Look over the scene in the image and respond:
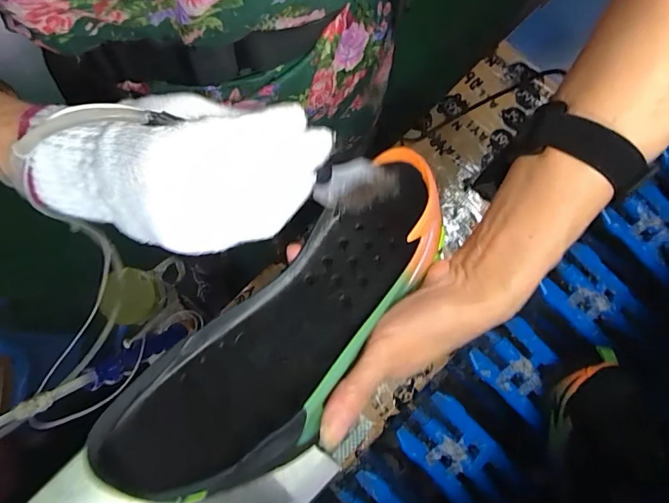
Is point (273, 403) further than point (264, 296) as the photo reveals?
No

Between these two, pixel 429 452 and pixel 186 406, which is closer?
pixel 186 406

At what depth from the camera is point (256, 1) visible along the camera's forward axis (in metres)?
0.213

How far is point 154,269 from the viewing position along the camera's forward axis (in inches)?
24.24

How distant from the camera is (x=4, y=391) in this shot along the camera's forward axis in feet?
2.436

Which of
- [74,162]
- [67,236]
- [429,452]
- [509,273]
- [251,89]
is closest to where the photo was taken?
[74,162]

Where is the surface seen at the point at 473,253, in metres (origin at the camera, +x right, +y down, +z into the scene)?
(0.084, 0.001, 0.262)

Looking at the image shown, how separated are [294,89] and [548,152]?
0.187 metres

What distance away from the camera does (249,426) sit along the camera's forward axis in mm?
237

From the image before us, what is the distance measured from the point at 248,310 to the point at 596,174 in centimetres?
21.9

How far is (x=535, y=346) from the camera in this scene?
58.6 centimetres

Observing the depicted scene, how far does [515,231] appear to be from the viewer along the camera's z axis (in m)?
0.249

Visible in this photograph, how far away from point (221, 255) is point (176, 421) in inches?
39.57

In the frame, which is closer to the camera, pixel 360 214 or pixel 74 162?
pixel 74 162

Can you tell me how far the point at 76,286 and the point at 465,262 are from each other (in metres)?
0.973

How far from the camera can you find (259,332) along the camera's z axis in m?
0.274

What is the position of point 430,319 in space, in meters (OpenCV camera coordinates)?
(0.054, 0.038, 0.244)

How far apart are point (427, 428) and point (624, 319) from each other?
0.301 metres

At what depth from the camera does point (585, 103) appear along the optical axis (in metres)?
0.239

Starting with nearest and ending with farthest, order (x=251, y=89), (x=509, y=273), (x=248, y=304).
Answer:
(x=509, y=273) → (x=248, y=304) → (x=251, y=89)

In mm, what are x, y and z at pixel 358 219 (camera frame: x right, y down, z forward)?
(17, -23, 306)

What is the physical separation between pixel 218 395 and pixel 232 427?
24 mm

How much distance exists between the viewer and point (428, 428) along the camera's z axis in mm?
549
